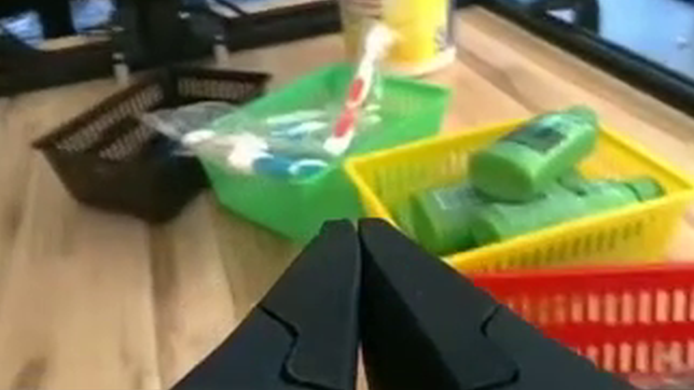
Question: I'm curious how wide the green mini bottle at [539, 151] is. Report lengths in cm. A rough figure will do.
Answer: 3 cm

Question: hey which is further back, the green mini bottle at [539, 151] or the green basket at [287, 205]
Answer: the green basket

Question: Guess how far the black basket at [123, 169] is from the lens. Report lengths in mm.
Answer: 466 mm

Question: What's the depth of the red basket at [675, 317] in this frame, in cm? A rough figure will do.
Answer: 28 cm

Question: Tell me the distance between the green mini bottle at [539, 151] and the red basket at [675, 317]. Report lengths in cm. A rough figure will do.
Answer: 10 cm

